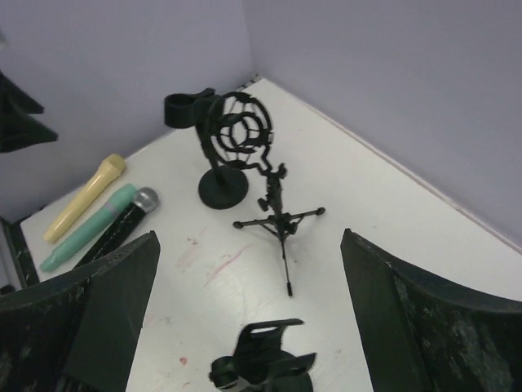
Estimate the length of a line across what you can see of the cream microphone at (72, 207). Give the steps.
True size ~ 23.5 cm
Endpoints: (43, 238), (122, 157)
Size in the image = sqrt((122 - 43)**2 + (238 - 157)**2) = 113 px
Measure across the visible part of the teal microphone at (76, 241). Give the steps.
True size ~ 23.8 cm
Endpoints: (44, 271), (135, 186)
Size in the image = sqrt((135 - 44)**2 + (271 - 186)**2) = 125 px
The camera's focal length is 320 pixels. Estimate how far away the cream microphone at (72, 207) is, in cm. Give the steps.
Distance from the camera = focal length * true size / size in the image = 320 * 23.5 / 113 = 66.5 cm
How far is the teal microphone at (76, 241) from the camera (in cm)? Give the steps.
Distance from the camera = focal length * true size / size in the image = 320 * 23.8 / 125 = 60.9 cm
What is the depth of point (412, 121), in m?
0.591
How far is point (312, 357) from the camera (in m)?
0.225
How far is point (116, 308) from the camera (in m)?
0.105
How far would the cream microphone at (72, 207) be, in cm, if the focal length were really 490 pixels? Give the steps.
Distance from the camera = focal length * true size / size in the image = 490 * 23.5 / 113 = 101.9 cm
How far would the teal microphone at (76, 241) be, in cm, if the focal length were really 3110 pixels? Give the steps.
Distance from the camera = focal length * true size / size in the image = 3110 * 23.8 / 125 = 592.1 cm
